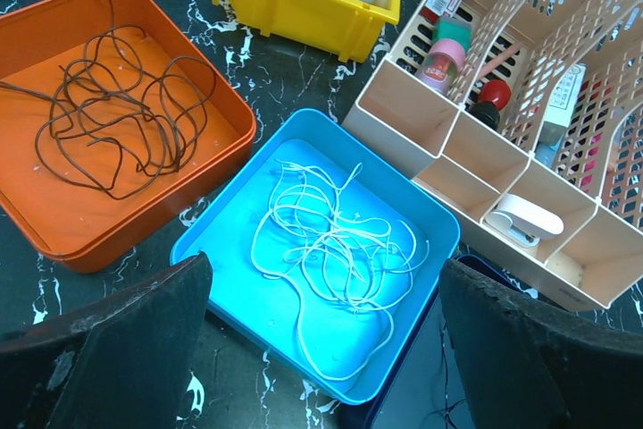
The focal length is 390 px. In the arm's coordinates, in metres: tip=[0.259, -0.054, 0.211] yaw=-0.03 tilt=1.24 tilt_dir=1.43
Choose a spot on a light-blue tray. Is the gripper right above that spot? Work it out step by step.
Light-blue tray: pixel (254, 301)
Where the gripper would land: (256, 314)
Offset right in the picture ≈ -0.001 m
Offset up in the picture ≈ 0.010 m
Picture right, in the arm's axes = (cos(yaw), sin(yaw)) = (cos(-0.03), sin(-0.03)) = (1.000, -0.030)
Picture up, in the arm's axes = (-sin(yaw), cos(yaw)) = (0.030, 1.000)
Move = offset right × picture right + offset up × picture up = -0.001 × (1.000, -0.030) + 0.010 × (0.030, 1.000) = (-0.001, 0.010) m
Target = tip + move = (0.259, -0.054) + (-0.001, 0.010) = (0.258, -0.044) m
Distance to move = √((-0.001)² + 0.010²) = 0.010 m
Lined up (within 0.02 m)? 0.010 < 0.02, so yes
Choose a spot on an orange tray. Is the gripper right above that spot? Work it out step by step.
Orange tray: pixel (80, 227)
Where the gripper would land: (256, 314)
Offset right in the picture ≈ -0.144 m
Offset up in the picture ≈ 0.063 m
Picture right, in the arm's axes = (cos(yaw), sin(yaw)) = (cos(-0.03), sin(-0.03)) = (1.000, -0.030)
Picture up, in the arm's axes = (-sin(yaw), cos(yaw)) = (0.030, 1.000)
Move = offset right × picture right + offset up × picture up = -0.144 × (1.000, -0.030) + 0.063 × (0.030, 1.000) = (-0.142, 0.067) m
Target = tip + move = (0.259, -0.054) + (-0.142, 0.067) = (0.117, 0.013) m
Distance to move = √((-0.142)² + 0.067²) = 0.157 m
Lined up (within 0.02 m)? 0.157 ≥ 0.02, so no
